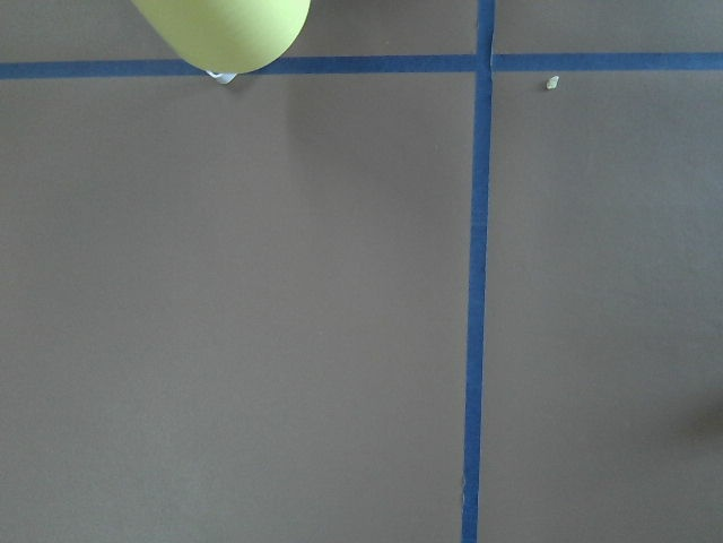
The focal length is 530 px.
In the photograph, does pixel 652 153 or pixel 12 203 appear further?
pixel 12 203

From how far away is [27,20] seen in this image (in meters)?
0.32

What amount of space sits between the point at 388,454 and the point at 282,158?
0.19m

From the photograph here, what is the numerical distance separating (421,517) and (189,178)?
10.12 inches

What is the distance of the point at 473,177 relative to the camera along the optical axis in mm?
312

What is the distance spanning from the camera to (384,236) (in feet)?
1.04

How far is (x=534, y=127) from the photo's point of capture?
30.7 cm

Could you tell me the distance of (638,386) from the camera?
31.5 cm

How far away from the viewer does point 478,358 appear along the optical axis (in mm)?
321

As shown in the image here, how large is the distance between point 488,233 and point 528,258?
28 mm

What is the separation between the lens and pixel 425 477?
1.080ft

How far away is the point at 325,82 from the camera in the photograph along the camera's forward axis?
31.3 centimetres

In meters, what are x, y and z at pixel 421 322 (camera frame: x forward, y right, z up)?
(0.321, 0.037, -0.029)

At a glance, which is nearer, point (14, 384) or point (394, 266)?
point (394, 266)

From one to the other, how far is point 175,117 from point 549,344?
266 mm

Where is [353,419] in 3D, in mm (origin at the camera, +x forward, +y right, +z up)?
(329, -6, -90)

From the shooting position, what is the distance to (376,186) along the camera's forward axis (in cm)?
31.6

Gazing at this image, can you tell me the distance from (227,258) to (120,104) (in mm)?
115

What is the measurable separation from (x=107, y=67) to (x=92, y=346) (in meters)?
0.17

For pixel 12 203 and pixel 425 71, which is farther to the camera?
pixel 12 203

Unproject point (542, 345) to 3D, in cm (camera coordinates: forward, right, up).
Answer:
(31.7, 10.9, -4.3)
